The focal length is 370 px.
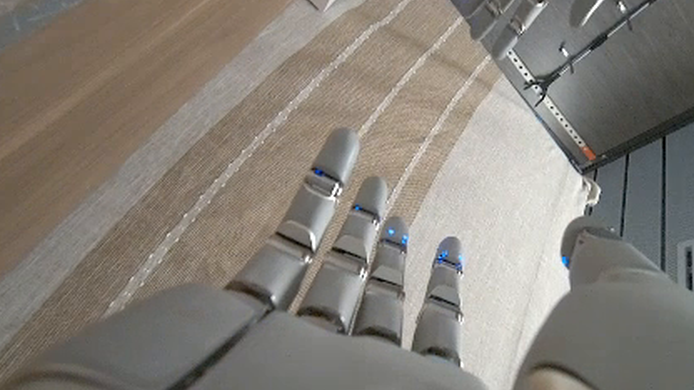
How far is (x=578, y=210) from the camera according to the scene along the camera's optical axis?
2.993ft

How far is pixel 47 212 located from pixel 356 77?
48.8cm

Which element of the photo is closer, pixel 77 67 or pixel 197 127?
pixel 77 67

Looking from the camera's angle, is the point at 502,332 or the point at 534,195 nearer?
the point at 502,332

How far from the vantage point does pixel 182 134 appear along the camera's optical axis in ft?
1.856

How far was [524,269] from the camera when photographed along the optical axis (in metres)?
0.756

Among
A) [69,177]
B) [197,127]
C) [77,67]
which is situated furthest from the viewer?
[197,127]

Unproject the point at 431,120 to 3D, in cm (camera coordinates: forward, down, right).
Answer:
(78.6, -14.2, 18.2)

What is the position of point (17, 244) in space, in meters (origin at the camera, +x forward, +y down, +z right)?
(0.422, 0.049, -0.302)

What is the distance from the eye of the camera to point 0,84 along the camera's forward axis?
0.943ft

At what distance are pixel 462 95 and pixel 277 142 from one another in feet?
1.529

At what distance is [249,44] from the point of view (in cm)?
66.7

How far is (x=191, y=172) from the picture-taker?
1.806ft

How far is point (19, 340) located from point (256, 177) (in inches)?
11.49

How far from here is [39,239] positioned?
1.494ft

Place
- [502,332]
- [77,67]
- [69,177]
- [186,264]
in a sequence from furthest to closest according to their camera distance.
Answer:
[502,332]
[186,264]
[69,177]
[77,67]

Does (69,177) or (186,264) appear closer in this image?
(69,177)

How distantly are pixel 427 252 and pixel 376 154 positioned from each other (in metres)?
0.191

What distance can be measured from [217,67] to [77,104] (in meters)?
0.260

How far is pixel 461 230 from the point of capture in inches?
28.16

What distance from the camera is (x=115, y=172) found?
516 mm

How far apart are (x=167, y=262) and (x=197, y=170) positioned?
120mm

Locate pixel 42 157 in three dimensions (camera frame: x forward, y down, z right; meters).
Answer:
(0.371, -0.023, -0.241)
